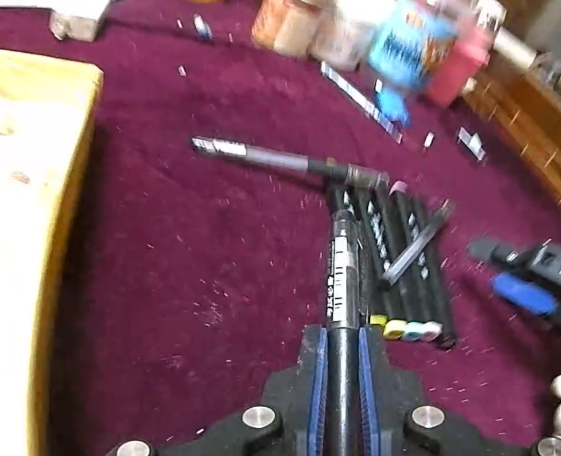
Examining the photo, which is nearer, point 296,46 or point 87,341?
point 87,341

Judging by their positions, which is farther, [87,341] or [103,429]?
[87,341]

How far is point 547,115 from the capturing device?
982 millimetres

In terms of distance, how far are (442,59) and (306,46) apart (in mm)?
193

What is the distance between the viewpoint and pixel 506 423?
21.7cm

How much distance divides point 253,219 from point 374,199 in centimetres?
9.8

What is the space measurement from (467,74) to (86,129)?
53.9cm

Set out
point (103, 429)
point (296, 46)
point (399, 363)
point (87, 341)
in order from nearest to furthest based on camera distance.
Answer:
point (103, 429) → point (87, 341) → point (399, 363) → point (296, 46)

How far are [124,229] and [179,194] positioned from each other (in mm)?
47

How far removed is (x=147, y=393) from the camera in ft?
0.532

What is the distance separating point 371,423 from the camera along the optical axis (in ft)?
0.254

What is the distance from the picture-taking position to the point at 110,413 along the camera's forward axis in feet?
0.488

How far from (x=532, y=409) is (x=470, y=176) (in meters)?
0.305

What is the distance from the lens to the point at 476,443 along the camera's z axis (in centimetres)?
6.4

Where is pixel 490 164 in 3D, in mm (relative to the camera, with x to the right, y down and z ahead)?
(285, -89, 507)

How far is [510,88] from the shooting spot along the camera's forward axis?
1126 millimetres

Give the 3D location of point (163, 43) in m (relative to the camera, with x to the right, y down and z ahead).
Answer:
(-0.126, -0.189, 0.385)

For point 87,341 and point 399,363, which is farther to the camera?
point 399,363

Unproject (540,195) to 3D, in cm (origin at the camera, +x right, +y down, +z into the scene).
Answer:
(33.4, -4.4, 45.5)

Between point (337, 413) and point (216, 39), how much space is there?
17.35 inches

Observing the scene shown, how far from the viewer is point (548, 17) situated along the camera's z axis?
1.226 metres

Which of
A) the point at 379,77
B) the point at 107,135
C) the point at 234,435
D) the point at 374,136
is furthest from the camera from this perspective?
the point at 379,77

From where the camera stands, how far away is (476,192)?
0.434 metres
